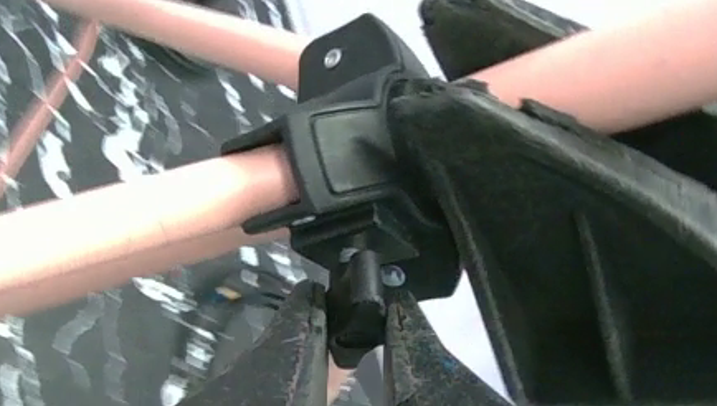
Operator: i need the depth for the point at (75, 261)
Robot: 12.5 cm.
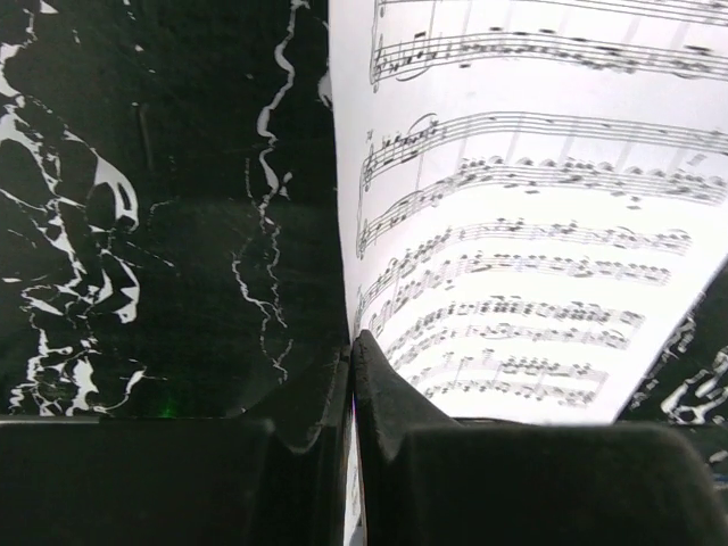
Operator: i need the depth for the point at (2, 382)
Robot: 22.9 cm.
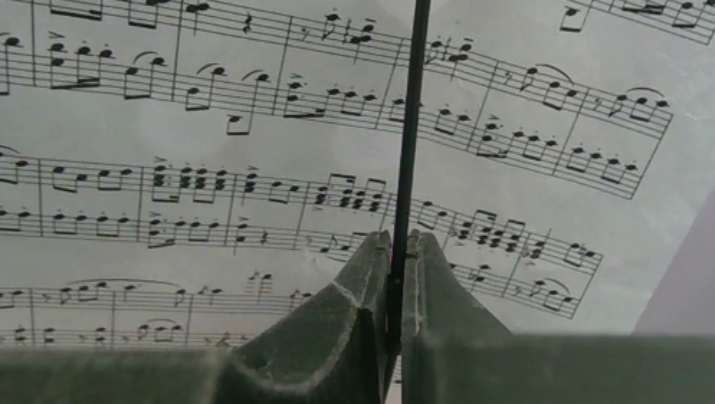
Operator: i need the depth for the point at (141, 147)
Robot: 15.7 cm.
